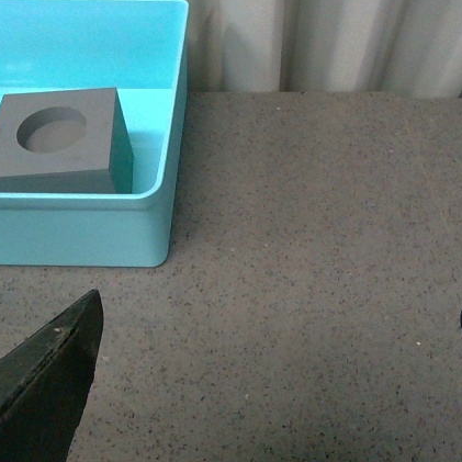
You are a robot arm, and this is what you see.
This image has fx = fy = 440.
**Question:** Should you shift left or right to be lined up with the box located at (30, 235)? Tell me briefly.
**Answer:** From what I can see, left.

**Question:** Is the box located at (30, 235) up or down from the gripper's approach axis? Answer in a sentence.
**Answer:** Go down.

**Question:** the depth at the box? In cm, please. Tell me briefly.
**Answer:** Maybe 29.6 cm.

